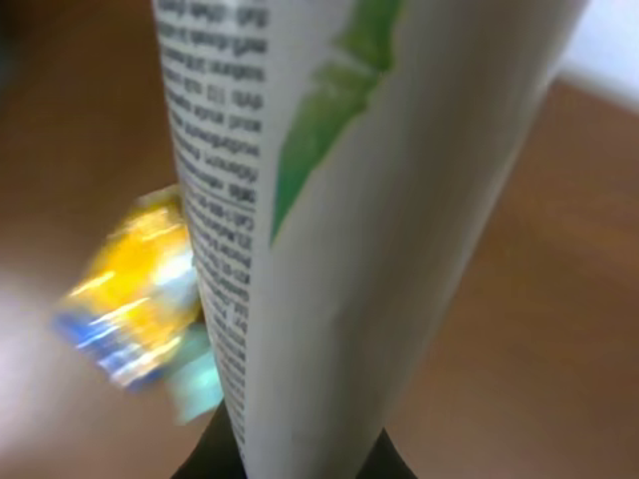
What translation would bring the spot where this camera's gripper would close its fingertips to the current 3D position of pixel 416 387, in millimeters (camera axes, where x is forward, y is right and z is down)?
(297, 93, 98)

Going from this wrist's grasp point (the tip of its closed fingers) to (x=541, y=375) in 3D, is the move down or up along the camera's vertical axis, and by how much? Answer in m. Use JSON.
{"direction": "down", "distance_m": 0.083}

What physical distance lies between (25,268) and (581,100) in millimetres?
597

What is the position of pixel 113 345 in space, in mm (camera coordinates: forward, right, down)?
(411, -203, 105)

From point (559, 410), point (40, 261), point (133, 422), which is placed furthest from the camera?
point (40, 261)

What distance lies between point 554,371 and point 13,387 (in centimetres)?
51.9

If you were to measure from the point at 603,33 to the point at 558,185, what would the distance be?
0.13m

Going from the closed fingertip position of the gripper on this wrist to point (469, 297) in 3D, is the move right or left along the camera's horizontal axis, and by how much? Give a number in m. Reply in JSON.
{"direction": "right", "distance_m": 0.143}

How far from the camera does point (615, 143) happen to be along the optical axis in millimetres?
422

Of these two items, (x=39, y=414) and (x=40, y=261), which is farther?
(x=40, y=261)

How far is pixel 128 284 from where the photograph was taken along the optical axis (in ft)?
1.35

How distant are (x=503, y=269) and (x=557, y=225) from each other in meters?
0.06

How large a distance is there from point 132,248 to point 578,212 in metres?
0.42

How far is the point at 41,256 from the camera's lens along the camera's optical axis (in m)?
0.45

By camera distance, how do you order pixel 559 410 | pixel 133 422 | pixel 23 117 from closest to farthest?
pixel 559 410 → pixel 133 422 → pixel 23 117

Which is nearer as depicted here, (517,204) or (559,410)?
(559,410)

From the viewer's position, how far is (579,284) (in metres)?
0.40

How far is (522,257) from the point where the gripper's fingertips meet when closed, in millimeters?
368

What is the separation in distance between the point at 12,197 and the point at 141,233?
0.19 meters

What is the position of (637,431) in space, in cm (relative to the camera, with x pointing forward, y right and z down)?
(37.1, 25.9, 15.7)

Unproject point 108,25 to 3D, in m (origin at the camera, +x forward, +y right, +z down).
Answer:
(0.507, -0.259, -0.262)

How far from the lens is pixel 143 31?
1.643 ft

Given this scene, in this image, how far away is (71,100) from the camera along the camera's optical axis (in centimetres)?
48.9

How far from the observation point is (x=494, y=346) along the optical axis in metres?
0.39

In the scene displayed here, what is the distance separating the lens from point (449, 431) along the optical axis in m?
0.38

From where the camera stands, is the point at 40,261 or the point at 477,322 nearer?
the point at 477,322

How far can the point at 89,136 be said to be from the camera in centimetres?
47.7
